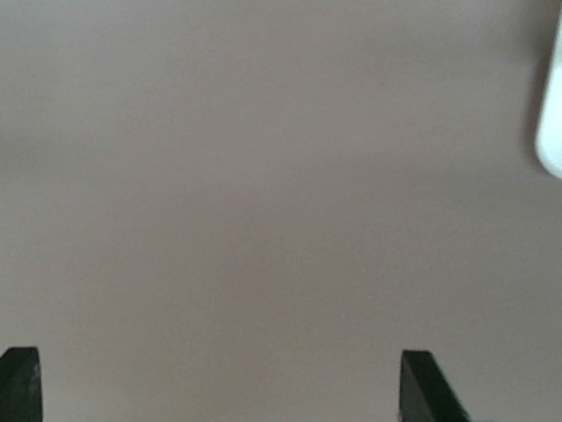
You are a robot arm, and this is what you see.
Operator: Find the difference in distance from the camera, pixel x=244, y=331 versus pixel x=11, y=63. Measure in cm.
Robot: roughly 7.8 cm
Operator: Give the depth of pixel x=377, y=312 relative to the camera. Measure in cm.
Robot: roughly 53.2 cm
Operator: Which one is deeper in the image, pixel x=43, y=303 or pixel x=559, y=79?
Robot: pixel x=43, y=303
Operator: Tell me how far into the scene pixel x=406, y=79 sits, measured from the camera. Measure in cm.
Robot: roughly 46.6 cm
